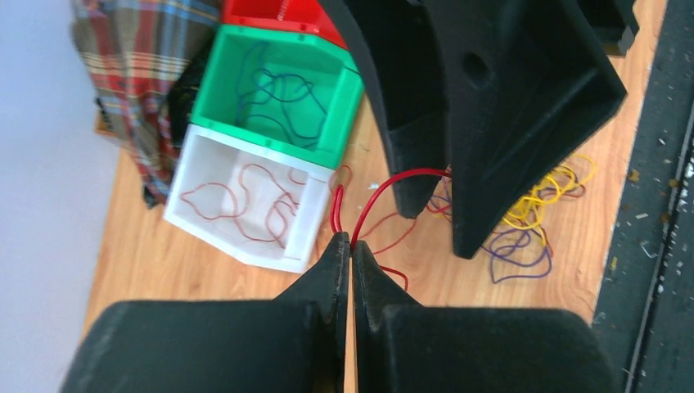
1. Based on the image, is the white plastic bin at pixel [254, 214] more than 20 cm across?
No.
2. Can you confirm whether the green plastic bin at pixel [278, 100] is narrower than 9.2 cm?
No.
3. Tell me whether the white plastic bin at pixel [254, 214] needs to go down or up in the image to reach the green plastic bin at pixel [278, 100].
Up.
